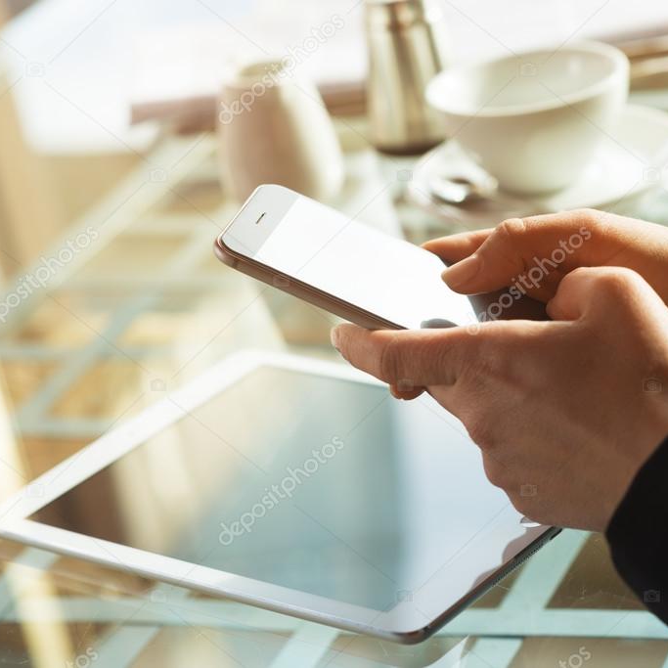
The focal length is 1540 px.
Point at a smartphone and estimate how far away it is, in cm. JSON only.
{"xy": [353, 268], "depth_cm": 58.8}
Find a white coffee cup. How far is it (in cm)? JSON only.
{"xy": [534, 112], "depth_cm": 72.9}
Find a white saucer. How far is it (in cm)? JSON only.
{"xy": [593, 189], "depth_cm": 77.4}
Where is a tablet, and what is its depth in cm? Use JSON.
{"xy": [288, 501], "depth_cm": 60.5}
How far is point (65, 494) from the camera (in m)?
0.621
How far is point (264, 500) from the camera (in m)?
0.608
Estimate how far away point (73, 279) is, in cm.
78.7
